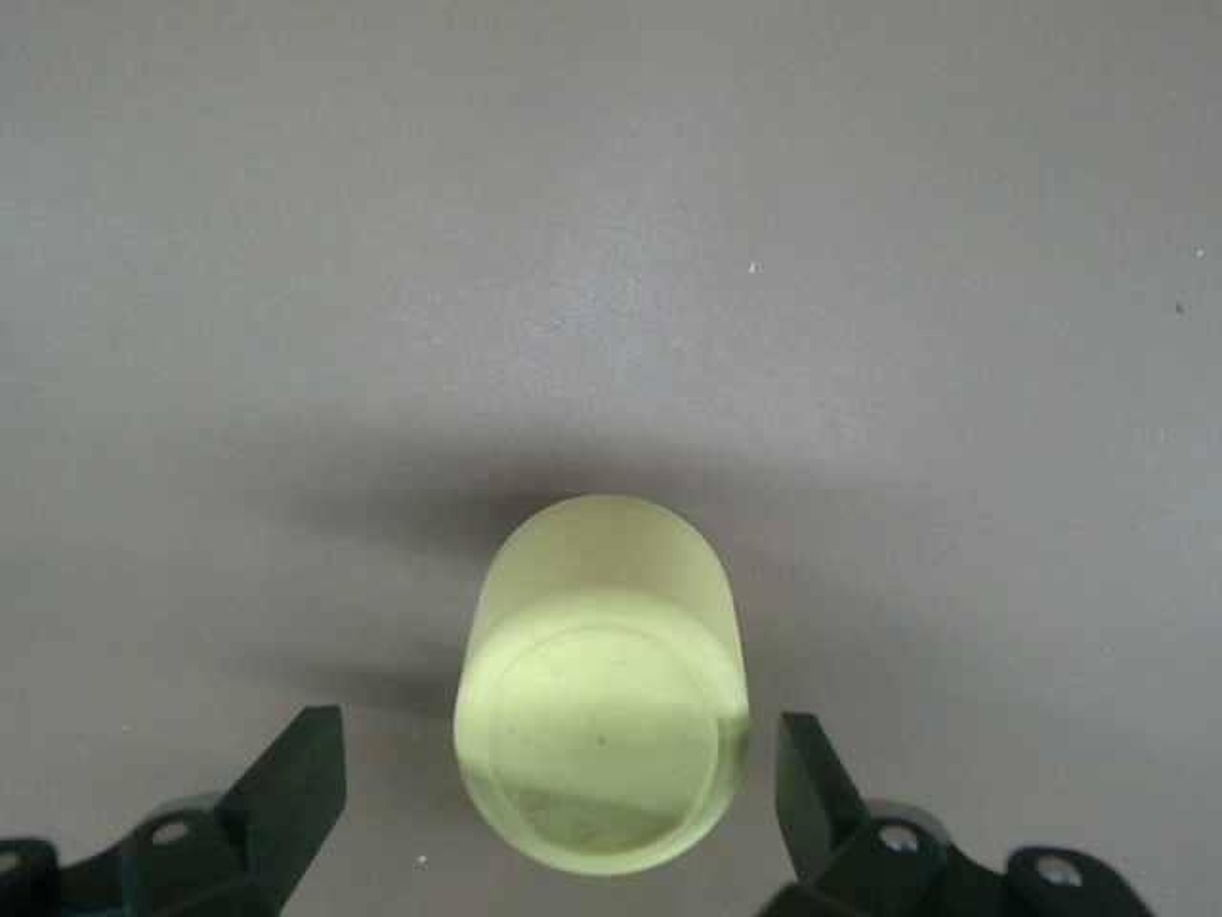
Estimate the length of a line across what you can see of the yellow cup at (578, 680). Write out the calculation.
Physical size ≈ 5.6 cm
Edge pixels: (464, 657), (748, 714)
Size in pixels = √((748 − 464)² + (714 − 657)²) = 290 px
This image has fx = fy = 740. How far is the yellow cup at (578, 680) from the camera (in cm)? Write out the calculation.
Depth = focal length × physical size / size in pixels = 740 × 5.6 / 290 = 14.3 cm
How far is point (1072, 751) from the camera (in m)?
0.222
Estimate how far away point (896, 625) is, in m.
0.219
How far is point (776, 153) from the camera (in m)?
0.212
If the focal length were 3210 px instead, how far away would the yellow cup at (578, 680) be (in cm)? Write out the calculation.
Depth = focal length × physical size / size in pixels = 3210 × 5.6 / 290 = 62.0 cm
